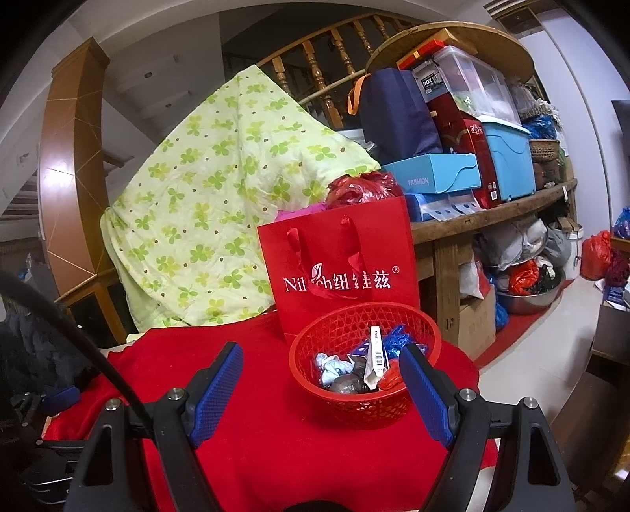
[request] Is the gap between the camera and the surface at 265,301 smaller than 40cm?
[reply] No
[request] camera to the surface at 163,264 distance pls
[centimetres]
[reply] About 107.3cm
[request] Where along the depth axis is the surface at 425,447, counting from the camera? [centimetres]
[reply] About 27.6cm
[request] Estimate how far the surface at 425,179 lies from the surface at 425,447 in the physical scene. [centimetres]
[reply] About 61.7cm
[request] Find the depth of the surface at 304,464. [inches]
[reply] About 11.6in
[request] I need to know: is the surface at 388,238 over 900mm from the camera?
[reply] No
